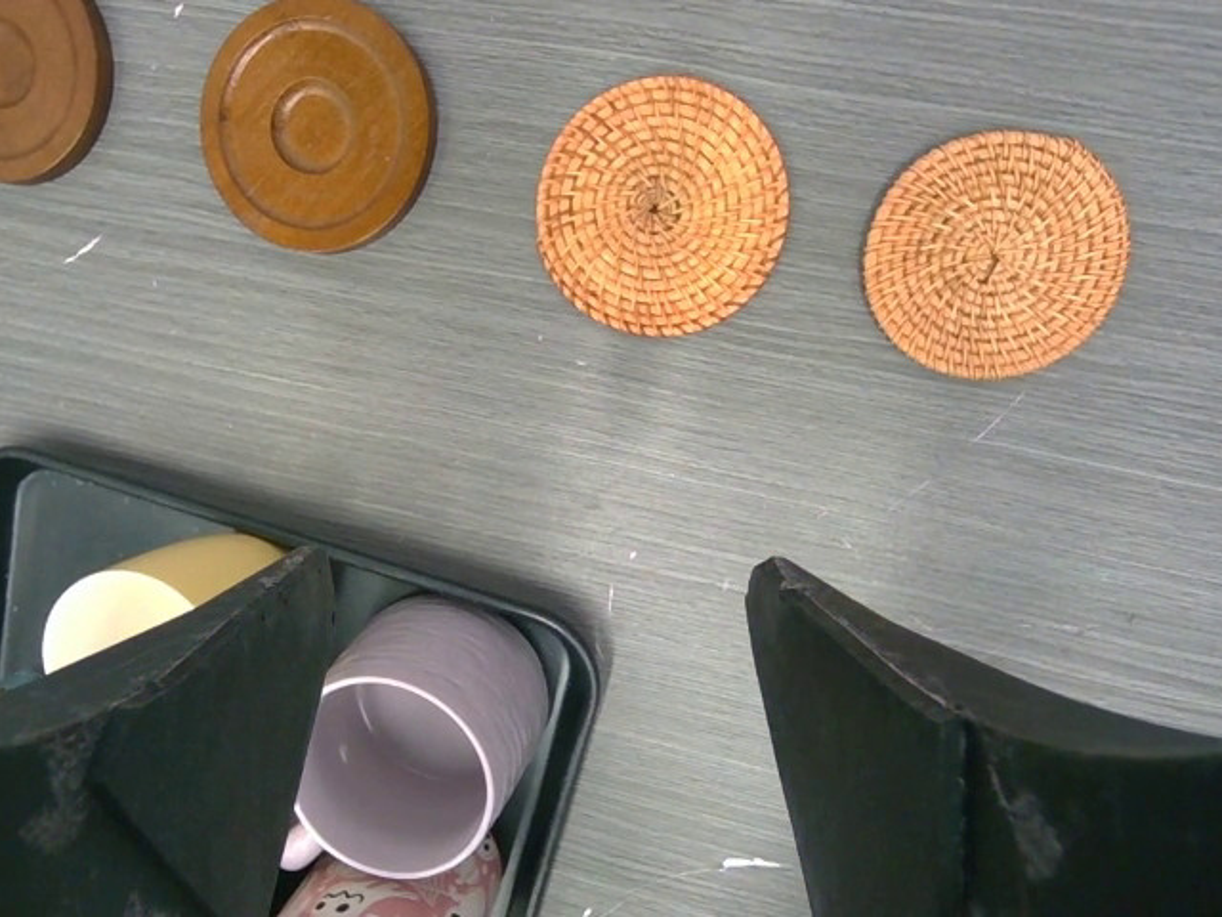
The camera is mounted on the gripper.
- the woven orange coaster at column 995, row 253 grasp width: 10.0 cm.
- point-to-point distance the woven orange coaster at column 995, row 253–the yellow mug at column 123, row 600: 37.2 cm.
